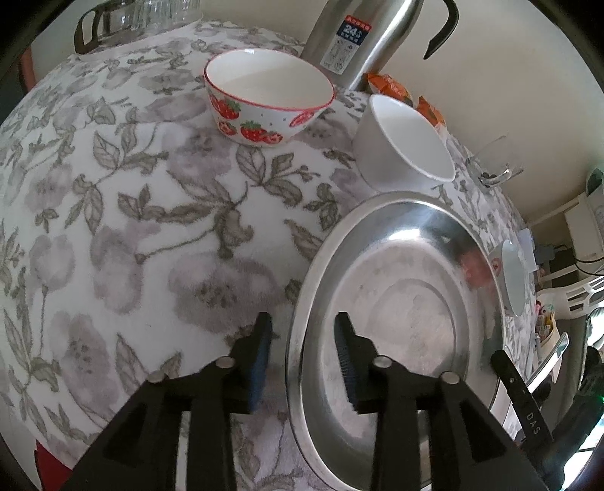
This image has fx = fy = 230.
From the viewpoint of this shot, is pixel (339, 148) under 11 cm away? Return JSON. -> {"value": false}
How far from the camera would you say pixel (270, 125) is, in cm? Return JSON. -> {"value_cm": 15.3}
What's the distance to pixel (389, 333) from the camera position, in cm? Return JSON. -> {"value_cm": 15.1}
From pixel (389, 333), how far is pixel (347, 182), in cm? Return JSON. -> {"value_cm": 14.3}
